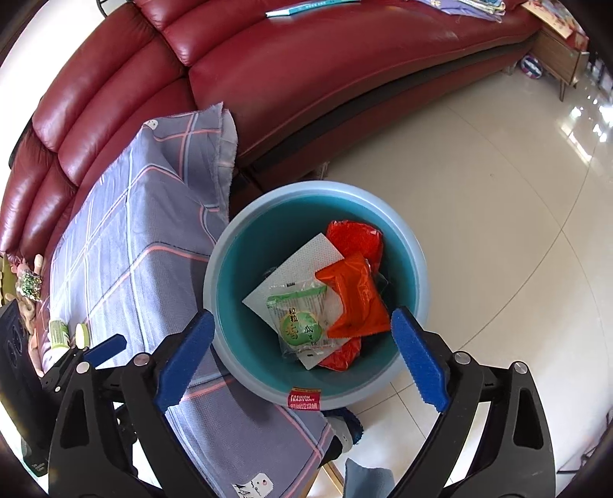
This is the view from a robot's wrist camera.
[request] In this picture, how far from the camera is the surface at [495, 208]? [centimeters]
[reply] Looks like 54.0cm.
[request] In this picture, how far from the camera is the surface at [311, 273]? [centimeters]
[reply] Looks like 28.0cm.
[request] In this picture, how far from the camera is the surface at [312, 151]? [centimeters]
[reply] Looks like 55.4cm.
